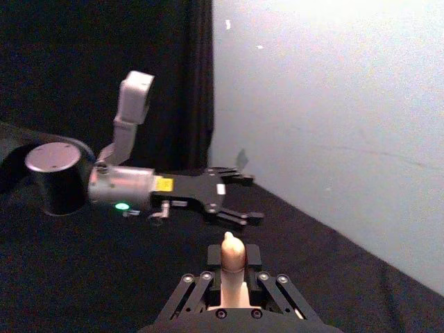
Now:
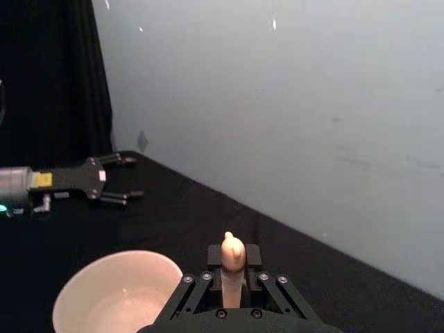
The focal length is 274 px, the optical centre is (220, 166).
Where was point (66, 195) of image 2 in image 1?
[184, 204]
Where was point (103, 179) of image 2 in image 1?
[222, 193]
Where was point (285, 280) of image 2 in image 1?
on the gripper
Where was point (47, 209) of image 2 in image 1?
[165, 215]
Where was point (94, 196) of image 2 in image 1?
[212, 210]
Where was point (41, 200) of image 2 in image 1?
[159, 205]
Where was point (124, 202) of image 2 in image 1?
[243, 222]
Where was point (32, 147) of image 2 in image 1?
[140, 152]
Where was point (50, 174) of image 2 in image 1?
[171, 180]
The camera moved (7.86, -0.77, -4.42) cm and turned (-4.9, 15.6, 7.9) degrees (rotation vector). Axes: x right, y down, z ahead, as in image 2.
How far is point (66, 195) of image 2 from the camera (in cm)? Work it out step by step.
In image 1: (184, 204)
Lens distortion: small
Corrected for the turn = (184, 204) rotated by (4.9, -15.6, -7.9) degrees = (109, 192)
Disparity in x = 109 − 66 = 43 px
Pixels from centre = 109 − 220 = -111 px
Depth = (focal length × move right − pixels from centre × move ahead) ÷ disparity = (274 × 7.86 − (-111) × (-4.42)) ÷ 43 = (2153.64 − 490.62) ÷ 43 = 1663.02 ÷ 43 = 38.7 cm
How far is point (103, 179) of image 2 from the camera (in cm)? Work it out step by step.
In image 1: (222, 193)
Lens distortion: small
Corrected for the turn = (222, 193) rotated by (4.9, -15.6, -7.9) degrees = (148, 175)
Disparity in x = 148 − 103 = 45 px
Pixels from centre = 148 − 220 = -72 px
Depth = (focal length × move right − pixels from centre × move ahead) ÷ disparity = (274 × 7.86 − (-72) × (-4.42)) ÷ 45 = (2153.64 − 318.24) ÷ 45 = 1835.4 ÷ 45 = 40.8 cm
